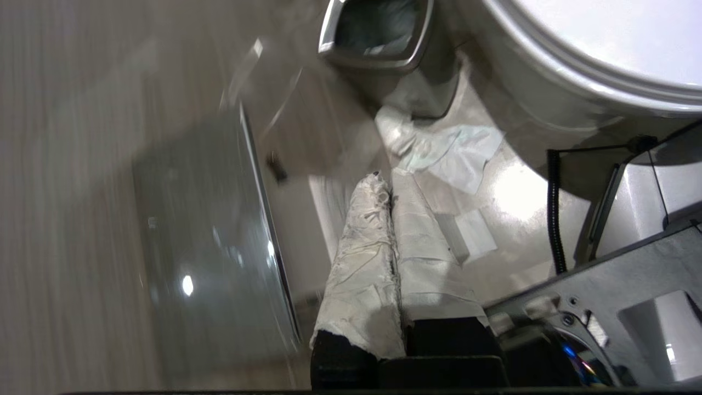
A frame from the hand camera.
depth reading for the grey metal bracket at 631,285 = 31.2 cm
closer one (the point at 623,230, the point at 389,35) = The point at 623,230
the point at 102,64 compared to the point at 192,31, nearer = The point at 102,64
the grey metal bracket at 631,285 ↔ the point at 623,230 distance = 24.2 cm
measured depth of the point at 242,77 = 47.0 cm
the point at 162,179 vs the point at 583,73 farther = The point at 583,73
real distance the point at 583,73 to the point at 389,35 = 49.6 cm
